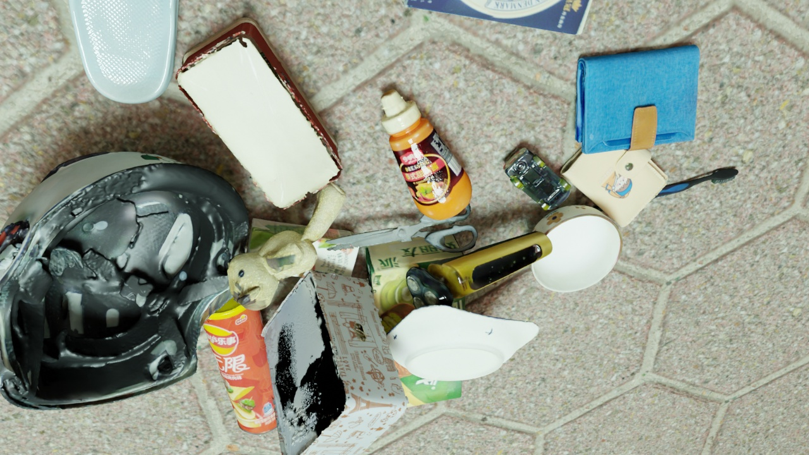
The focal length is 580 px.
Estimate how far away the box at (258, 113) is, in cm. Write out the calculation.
Edge pixels: (212, 36), (315, 193)
True size parallel to the image plane ≈ 18.2 cm
Size in pixels = √((315 − 212)² + (193 − 36)²) = 188 px
Distance = focal length × true size / size in pixels = 580 × 18.2 / 188 = 56.1 cm
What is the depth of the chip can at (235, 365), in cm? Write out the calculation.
Edge pixels: (225, 302), (268, 431)
True size parallel to the image plane ≈ 17.0 cm
Size in pixels = √((268 − 225)² + (431 − 302)²) = 136 px
Distance = focal length × true size / size in pixels = 580 × 17.0 / 136 = 72.5 cm
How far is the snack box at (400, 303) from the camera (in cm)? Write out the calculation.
Edge pixels: (414, 239), (443, 401)
True size parallel to the image plane ≈ 21.2 cm
Size in pixels = √((443 − 414)² + (401 − 239)²) = 165 px
Distance = focal length × true size / size in pixels = 580 × 21.2 / 165 = 74.5 cm
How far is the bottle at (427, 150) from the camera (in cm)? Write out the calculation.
Edge pixels: (391, 89), (455, 216)
True size parallel to the image plane ≈ 15.2 cm
Size in pixels = √((455 − 391)² + (216 − 89)²) = 142 px
Distance = focal length × true size / size in pixels = 580 × 15.2 / 142 = 62.1 cm
